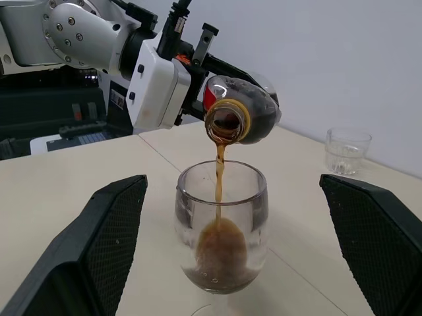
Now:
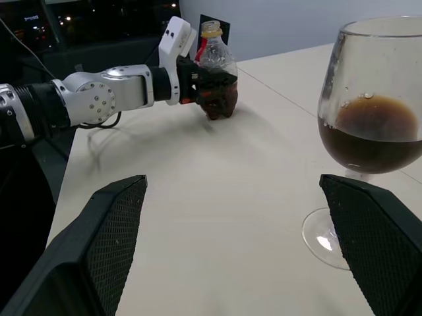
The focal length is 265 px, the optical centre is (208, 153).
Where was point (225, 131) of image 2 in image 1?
hidden
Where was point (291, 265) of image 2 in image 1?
out of view
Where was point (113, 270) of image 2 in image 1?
on the gripper
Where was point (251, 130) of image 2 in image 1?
[164, 203]
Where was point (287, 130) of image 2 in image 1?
hidden
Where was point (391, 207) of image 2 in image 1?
on the gripper
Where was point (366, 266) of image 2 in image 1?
on the gripper
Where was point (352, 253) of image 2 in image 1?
on the gripper
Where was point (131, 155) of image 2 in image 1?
[32, 235]
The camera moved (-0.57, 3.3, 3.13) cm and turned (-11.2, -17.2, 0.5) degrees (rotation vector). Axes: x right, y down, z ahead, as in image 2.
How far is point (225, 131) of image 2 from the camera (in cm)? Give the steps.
In image 1: hidden, so can't triangulate
Depth ≈ 41.2 cm
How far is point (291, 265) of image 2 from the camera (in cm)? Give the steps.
In image 1: out of view, so can't triangulate
Depth ≈ 21.6 cm
